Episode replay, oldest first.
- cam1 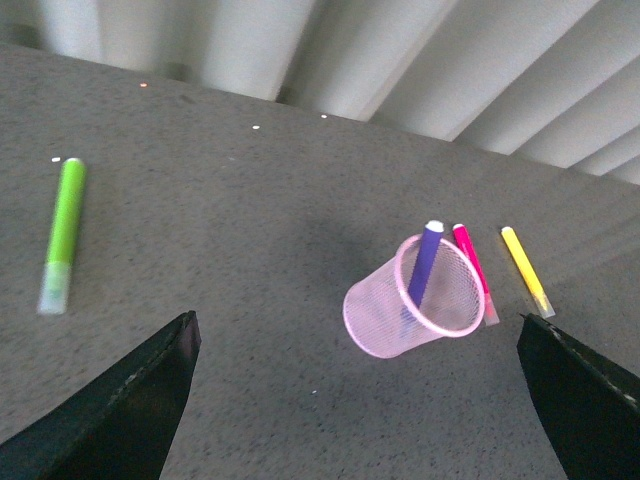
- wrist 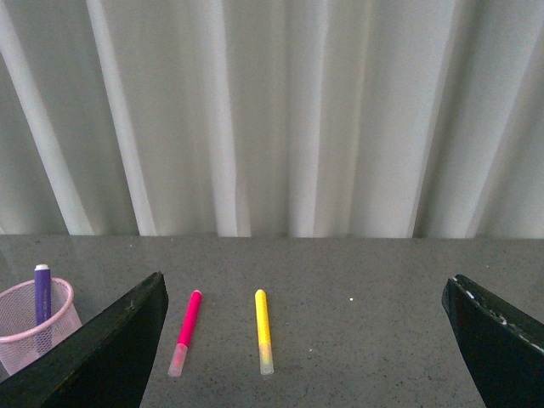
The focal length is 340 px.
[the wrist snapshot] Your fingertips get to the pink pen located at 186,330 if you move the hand 12.2cm left, 29.2cm down and 22.8cm forward.
